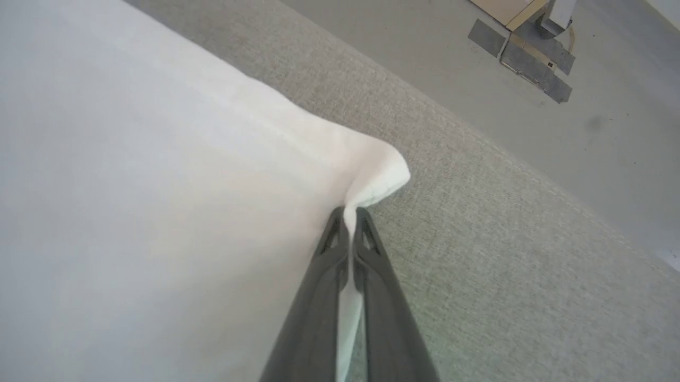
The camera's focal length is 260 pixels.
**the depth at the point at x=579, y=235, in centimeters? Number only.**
12.8

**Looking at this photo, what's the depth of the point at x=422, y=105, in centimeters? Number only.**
13.0

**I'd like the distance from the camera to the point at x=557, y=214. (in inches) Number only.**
5.0

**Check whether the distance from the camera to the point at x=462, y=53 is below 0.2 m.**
no

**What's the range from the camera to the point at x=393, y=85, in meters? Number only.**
0.130

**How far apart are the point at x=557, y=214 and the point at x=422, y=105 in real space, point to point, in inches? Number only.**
3.4

